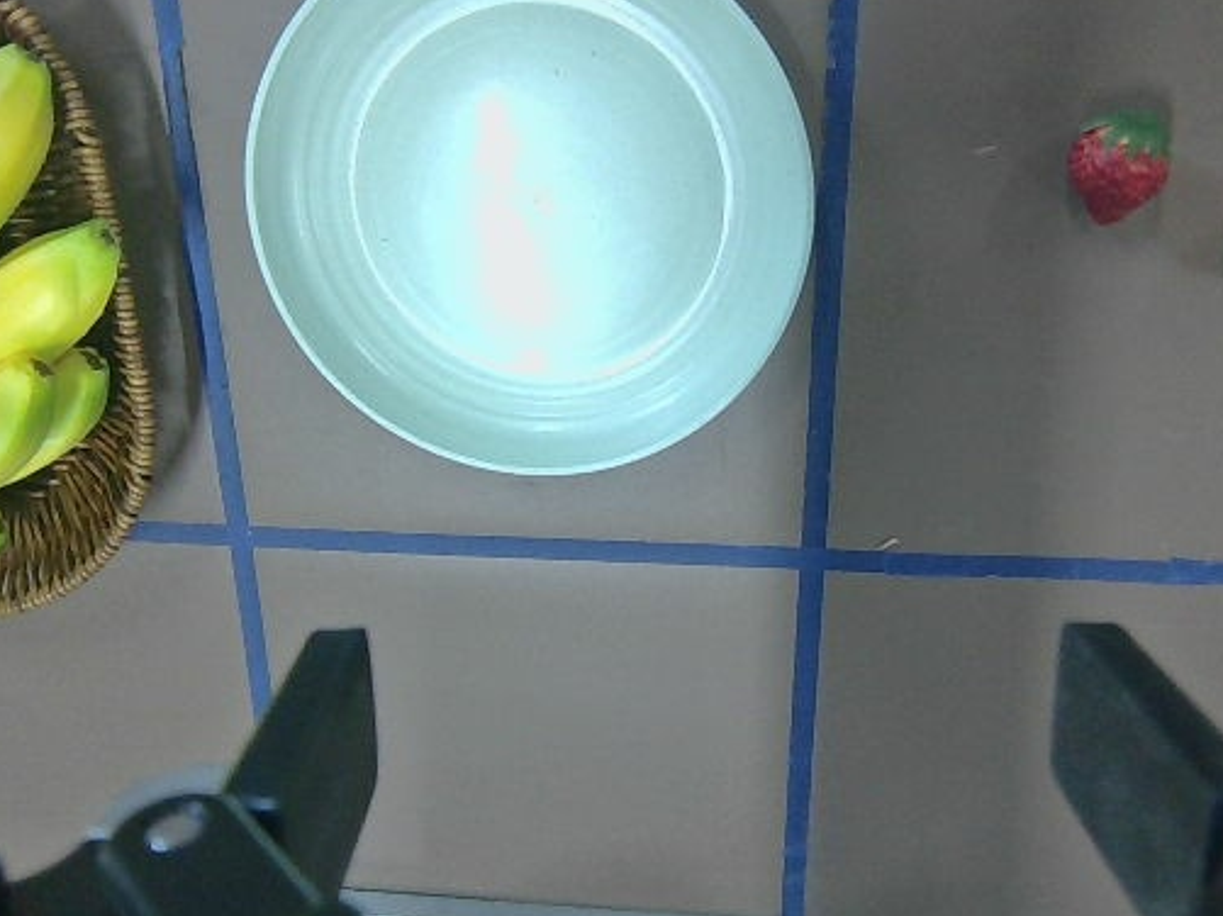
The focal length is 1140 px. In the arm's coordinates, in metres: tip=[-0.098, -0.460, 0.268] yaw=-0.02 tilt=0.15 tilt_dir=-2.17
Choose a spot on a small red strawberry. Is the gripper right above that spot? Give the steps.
Small red strawberry: pixel (1117, 166)
Where the gripper would land: (740, 242)
Offset right in the image ≈ 0.120 m
Offset up in the image ≈ 0.028 m
Image right, in the arm's axes = (cos(yaw), sin(yaw)) = (cos(-0.02), sin(-0.02)) = (1.000, -0.020)
Image up, in the arm's axes = (-sin(yaw), cos(yaw)) = (0.020, 1.000)
Move = offset right × image right + offset up × image up = 0.120 × (1.000, -0.020) + 0.028 × (0.020, 1.000) = (0.121, 0.026) m
Goal = tip + move = (-0.098, -0.460) + (0.121, 0.026) = (0.023, -0.434) m
Length of the move = √(0.121² + 0.026²) = 0.124 m
Lined up (within 0.02 m)? 0.124 ≥ 0.02, so no
